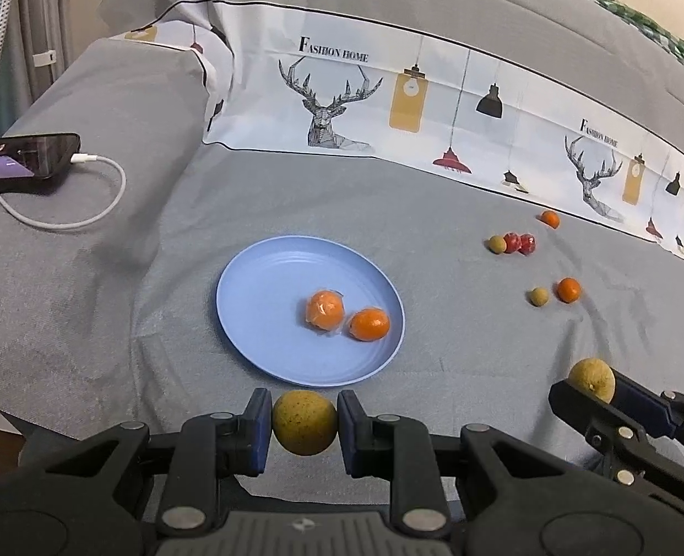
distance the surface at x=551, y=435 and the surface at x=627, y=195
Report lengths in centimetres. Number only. 75.1
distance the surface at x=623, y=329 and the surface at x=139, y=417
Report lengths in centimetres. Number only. 67.2
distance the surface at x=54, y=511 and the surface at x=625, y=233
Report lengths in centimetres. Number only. 100.9
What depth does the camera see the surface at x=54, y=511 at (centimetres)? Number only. 4.8
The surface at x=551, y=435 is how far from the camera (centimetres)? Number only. 39.2
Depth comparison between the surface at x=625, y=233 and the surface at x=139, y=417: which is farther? surface at x=625, y=233
